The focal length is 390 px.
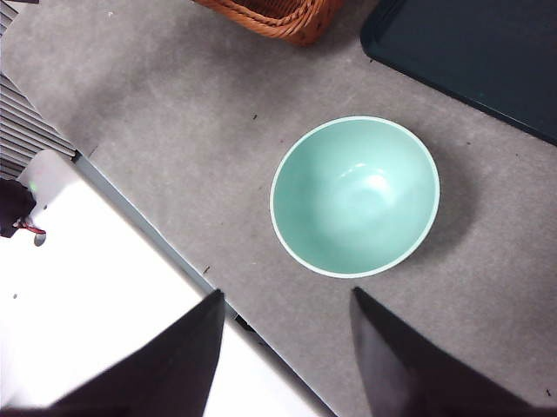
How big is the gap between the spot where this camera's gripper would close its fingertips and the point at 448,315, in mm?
202

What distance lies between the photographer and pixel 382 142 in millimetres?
305

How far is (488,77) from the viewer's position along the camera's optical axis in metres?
0.32

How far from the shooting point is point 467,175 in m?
0.30

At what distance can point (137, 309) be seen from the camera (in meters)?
0.38

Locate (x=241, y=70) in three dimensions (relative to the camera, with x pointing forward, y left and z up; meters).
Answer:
(0.419, 0.047, 0.146)

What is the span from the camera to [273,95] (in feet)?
1.29

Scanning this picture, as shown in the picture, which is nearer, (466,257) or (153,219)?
(466,257)

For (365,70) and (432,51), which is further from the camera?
(365,70)

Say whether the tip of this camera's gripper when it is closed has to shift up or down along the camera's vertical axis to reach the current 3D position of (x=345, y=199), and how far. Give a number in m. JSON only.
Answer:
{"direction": "up", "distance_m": 0.036}

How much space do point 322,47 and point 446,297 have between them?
259 mm

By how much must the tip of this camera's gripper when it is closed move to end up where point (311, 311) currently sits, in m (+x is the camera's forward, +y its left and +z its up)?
(0.197, -0.020, -0.055)

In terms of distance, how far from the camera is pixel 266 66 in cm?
40.7

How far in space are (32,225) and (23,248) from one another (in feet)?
0.10

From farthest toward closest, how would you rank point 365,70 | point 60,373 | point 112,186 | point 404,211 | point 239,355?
point 112,186, point 60,373, point 365,70, point 239,355, point 404,211

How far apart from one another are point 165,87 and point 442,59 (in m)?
0.30

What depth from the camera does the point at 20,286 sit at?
44.9 centimetres

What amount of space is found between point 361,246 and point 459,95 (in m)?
0.15

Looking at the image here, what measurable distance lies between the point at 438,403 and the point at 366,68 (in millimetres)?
342

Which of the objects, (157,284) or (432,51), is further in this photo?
(157,284)

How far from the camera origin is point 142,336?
1.215 feet

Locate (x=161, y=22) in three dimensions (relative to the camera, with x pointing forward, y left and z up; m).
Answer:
(0.489, 0.153, 0.230)

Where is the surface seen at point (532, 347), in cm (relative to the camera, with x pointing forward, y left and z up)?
(25.8, -16.2, -9.3)

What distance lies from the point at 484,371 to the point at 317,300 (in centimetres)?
12.6

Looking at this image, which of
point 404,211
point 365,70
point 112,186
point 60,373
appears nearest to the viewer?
point 404,211

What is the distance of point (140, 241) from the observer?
1.327 ft

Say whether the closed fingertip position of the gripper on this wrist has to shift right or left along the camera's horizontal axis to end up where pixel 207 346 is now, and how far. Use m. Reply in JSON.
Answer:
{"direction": "left", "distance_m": 0.021}
